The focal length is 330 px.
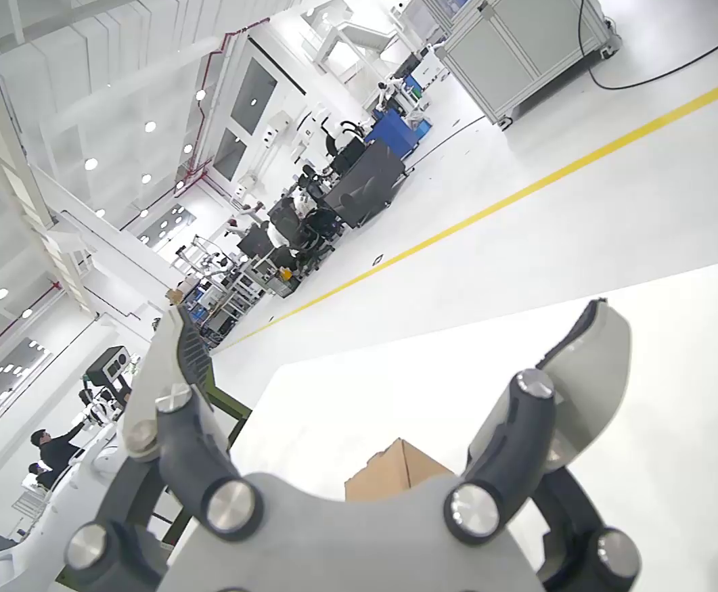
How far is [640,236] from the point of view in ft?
3.286

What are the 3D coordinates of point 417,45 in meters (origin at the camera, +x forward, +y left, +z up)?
(4.623, -0.872, 3.825)

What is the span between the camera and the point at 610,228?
1125 mm

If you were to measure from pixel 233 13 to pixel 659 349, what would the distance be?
6354 millimetres

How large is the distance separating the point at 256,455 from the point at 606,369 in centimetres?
77.7

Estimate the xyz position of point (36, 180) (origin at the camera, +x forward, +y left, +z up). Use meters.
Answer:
(4.056, 4.308, 1.531)

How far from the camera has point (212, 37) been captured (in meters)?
4.739

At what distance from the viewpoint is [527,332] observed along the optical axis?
36.6cm

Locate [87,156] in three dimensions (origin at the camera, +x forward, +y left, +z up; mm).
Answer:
(4607, 4054, 2070)

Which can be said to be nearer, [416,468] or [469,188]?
[416,468]

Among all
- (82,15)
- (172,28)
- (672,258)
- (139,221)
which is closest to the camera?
(672,258)

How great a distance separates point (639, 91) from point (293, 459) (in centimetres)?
225.8

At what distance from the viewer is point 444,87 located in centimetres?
462.2

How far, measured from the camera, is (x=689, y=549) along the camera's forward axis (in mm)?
166

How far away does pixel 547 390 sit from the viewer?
7.5 cm

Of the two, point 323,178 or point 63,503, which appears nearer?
point 63,503

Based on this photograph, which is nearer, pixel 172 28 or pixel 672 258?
pixel 672 258

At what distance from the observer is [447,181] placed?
2.731 meters

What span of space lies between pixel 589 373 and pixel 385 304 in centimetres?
208.2

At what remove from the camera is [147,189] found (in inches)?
239.89

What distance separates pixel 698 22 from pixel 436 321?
214.8cm

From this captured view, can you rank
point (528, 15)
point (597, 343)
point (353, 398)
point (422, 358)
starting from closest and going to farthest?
point (597, 343) < point (422, 358) < point (353, 398) < point (528, 15)

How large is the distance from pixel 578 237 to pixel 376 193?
2.171 metres
